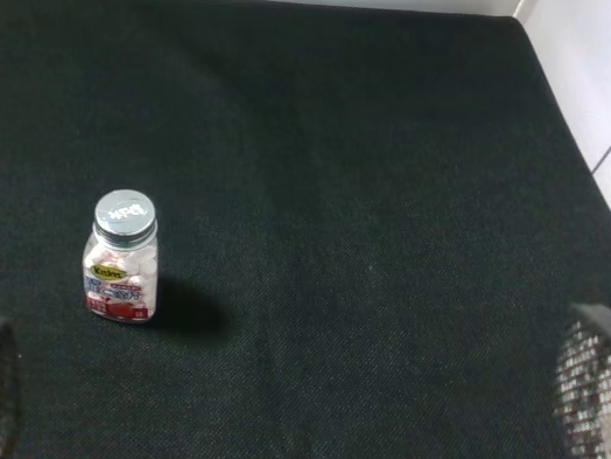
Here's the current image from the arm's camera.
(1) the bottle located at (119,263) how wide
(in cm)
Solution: 3.9 cm, roughly.
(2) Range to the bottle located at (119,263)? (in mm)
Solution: Roughly 376 mm.
